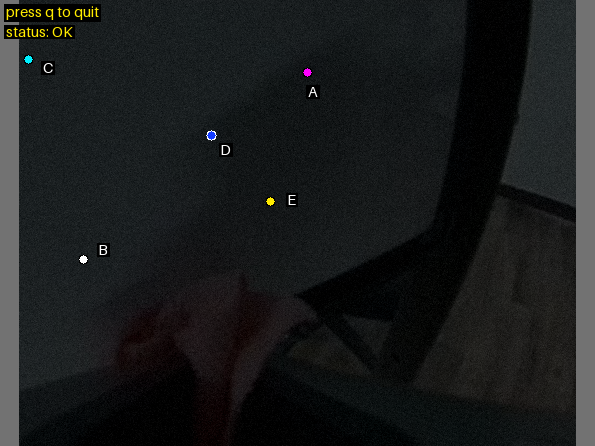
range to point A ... 109 millimeters
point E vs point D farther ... Point E
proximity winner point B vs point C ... Point C
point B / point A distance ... 106 millimeters
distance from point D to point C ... 67 millimeters
